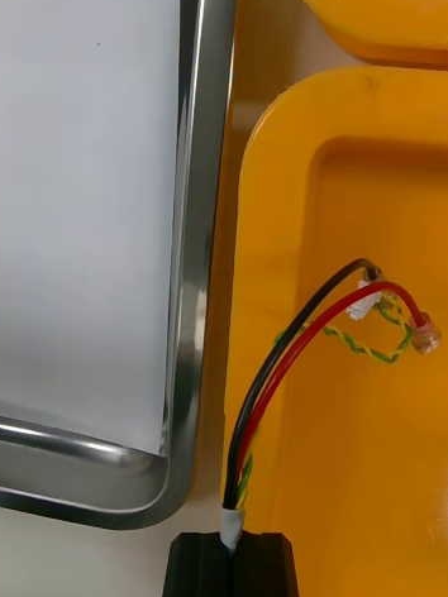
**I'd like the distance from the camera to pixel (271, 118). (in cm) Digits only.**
12

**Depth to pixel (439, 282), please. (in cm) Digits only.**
19

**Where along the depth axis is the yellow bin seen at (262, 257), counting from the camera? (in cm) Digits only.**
13

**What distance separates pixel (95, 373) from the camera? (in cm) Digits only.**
22

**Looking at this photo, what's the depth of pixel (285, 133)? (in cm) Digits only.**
12

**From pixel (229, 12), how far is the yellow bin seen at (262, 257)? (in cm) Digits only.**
7

